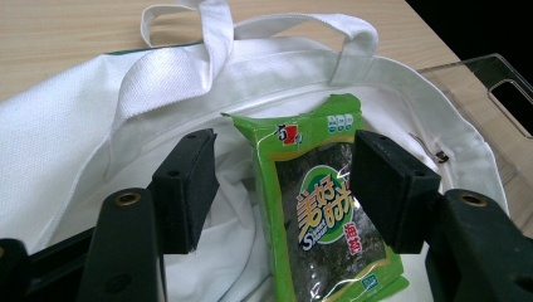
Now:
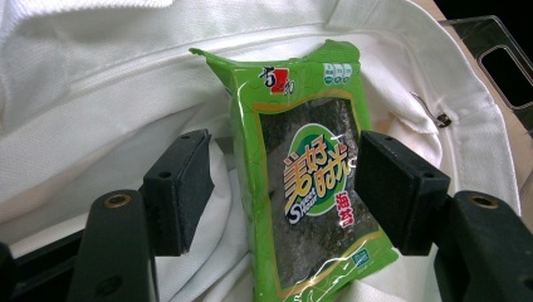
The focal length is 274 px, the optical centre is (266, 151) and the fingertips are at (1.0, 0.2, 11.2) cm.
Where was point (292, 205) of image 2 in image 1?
[305, 234]
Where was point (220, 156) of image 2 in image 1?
[245, 194]
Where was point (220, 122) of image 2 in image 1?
[244, 166]
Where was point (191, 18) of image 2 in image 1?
[222, 90]
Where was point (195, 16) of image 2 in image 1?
[224, 88]
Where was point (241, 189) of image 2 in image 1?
[263, 221]
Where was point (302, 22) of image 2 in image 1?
[309, 81]
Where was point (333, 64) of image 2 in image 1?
[336, 116]
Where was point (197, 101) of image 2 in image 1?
[226, 150]
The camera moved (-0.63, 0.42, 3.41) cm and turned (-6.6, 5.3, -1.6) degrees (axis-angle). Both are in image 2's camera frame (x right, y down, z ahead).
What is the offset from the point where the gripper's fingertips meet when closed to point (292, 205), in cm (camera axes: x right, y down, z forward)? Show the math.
In image 1: (305, 234)
Lens distortion: small
Without the rotation = (305, 234) rotated by (6.6, -5.3, 1.6) degrees = (277, 201)
Disparity in x = 277 - 292 = -15 px
Pixels from centre = 277 - 266 = 11 px
Depth = (focal length * move right - pixels from centre * move ahead) / disparity = (274 * (-0.63) - 11 * 3.41) / (-15) = (-172.62 - 37.51) / (-15) = -210.13 / (-15) = 14.0 cm
Right of the camera = (x - centre x) * depth / focal length = (292 - 266) * 14.0 / 274 = 1.3 cm
Down from the camera = (y - centre y) * depth / focal length = (205 - 151) * 14.0 / 274 = 2.8 cm
From the fingertips = (right, down, depth) - fingertips = (1.3, 2.8, 14.0) - (1.0, 0.2, 11.2) = (0.3, 2.6, 2.8) cm
Would closing now pinch that exact spot? no
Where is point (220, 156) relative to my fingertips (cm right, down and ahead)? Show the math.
In image 1: (245, 194)
Lens distortion: small
Without the rotation = (245, 194) rotated by (6.6, -5.3, 1.6) degrees = (219, 161)
Disparity in y = 161 - 156 = 5 px, too small to triangulate
Estimated depth ≈ 16.1 cm
Right of the camera = (x - centre x) * depth / focal length = (220 - 266) * 16.1 / 274 = -2.7 cm
Down from the camera = (y - centre y) * depth / focal length = (156 - 151) * 16.1 / 274 = 0.3 cm
From the fingertips = (right, down, depth) - fingertips = (-2.7, 0.3, 16.1) - (1.0, 0.2, 11.2) = (-3.7, 0.1, 4.9) cm
Would closing now pinch that exact spot? no
